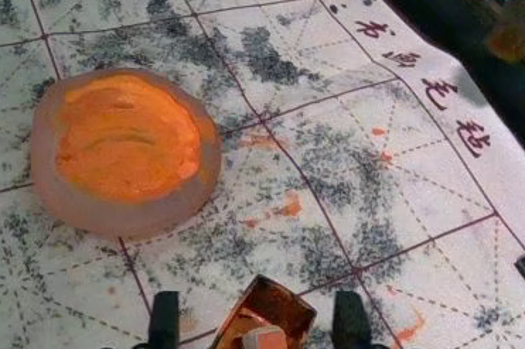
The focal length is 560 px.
the orange ink at column 129, row 143_width: 0.077 metres
the round translucent dish at column 98, row 119 breadth: 0.091 metres
camera range to the orange ink at column 129, row 143: 0.278 metres
the orange ink at column 129, row 143–the round translucent dish at column 98, row 119 distance: 0.022 metres
